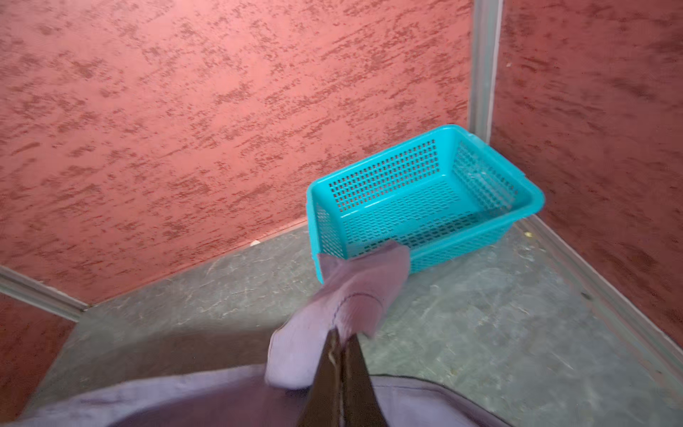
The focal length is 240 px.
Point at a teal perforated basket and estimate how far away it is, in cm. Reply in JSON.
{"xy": [437, 193], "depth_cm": 54.2}
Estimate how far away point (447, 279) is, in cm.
41.7
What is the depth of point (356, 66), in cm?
43.9
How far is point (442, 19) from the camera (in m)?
0.415
